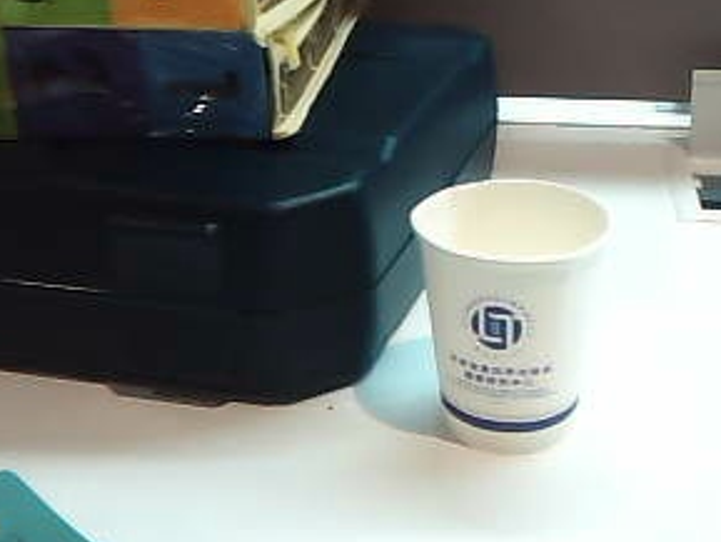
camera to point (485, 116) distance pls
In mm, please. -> around 613 mm
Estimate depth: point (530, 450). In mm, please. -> around 426 mm
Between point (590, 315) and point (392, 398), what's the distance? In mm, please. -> around 97 mm
